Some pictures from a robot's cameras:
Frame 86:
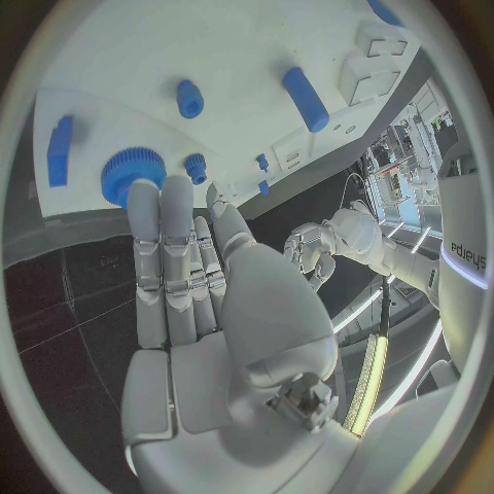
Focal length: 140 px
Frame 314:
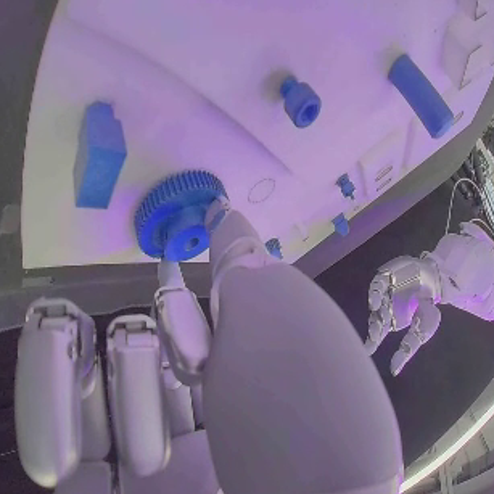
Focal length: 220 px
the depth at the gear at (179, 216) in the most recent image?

4.7 in

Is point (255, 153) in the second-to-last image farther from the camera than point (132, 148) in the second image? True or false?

True

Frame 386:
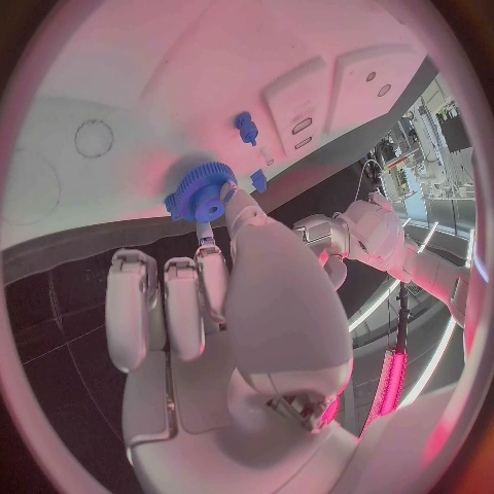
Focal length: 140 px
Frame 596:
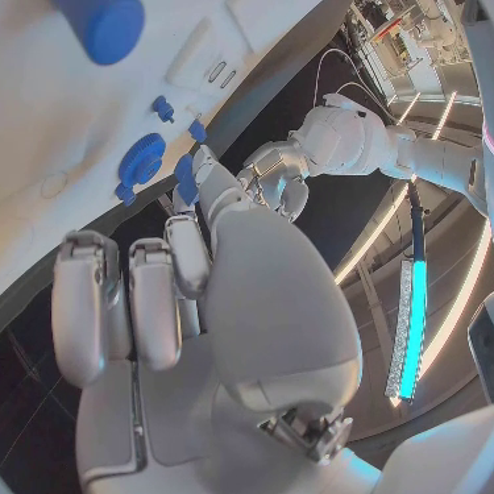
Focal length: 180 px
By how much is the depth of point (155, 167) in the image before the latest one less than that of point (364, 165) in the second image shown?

4.2 in

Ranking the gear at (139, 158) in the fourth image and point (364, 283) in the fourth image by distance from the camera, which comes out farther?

Point (364, 283) in the fourth image

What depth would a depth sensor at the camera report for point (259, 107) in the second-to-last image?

3.6 in

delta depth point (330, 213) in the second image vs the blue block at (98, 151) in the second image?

9.4 in

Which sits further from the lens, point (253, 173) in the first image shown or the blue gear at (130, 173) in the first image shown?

Point (253, 173) in the first image shown

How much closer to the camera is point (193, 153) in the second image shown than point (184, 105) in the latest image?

2.5 in

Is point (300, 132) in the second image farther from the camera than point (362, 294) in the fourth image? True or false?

False

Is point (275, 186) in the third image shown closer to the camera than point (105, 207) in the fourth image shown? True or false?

False

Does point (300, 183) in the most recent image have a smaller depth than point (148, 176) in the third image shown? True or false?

False

